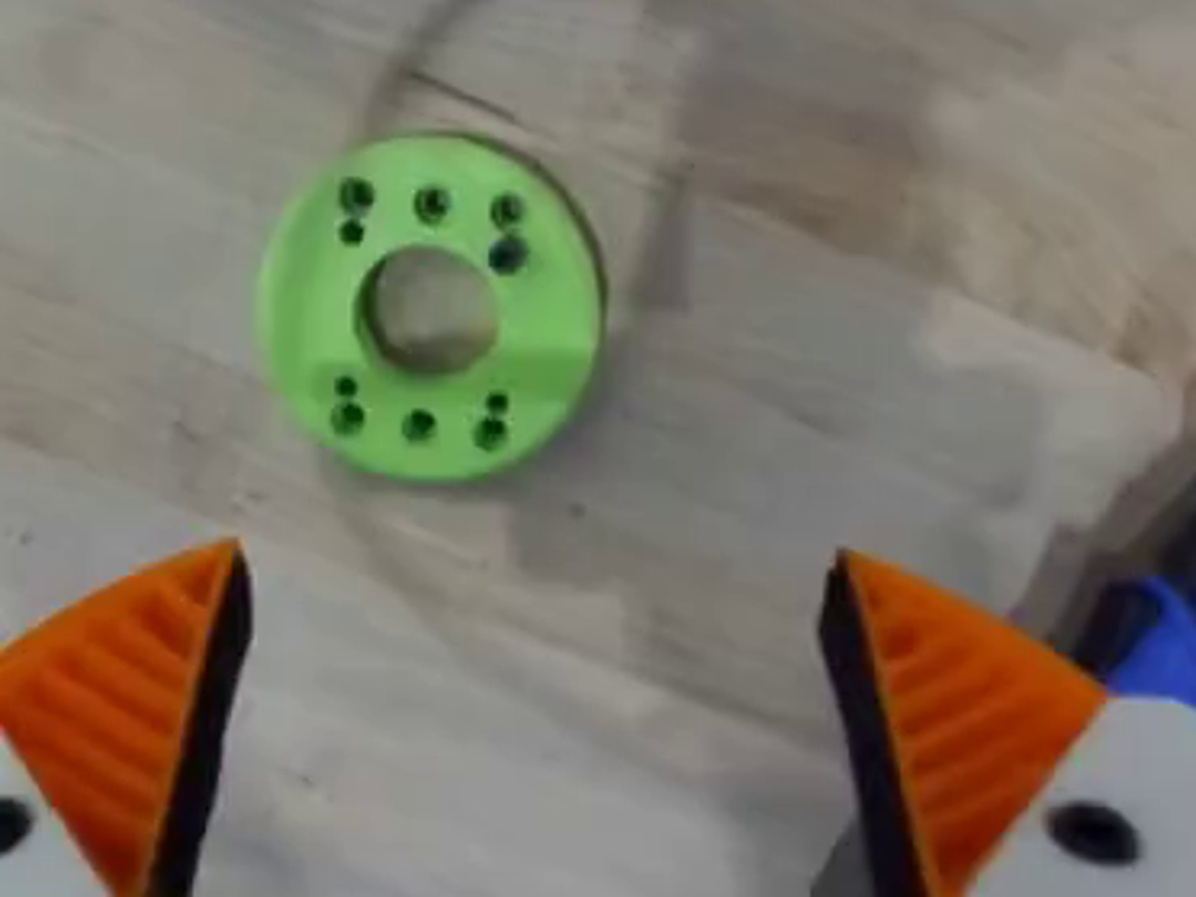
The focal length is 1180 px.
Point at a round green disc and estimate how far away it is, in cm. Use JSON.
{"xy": [429, 188], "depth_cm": 29.3}
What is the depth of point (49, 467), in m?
0.344
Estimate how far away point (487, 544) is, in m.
0.343
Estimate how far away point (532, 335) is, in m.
0.301
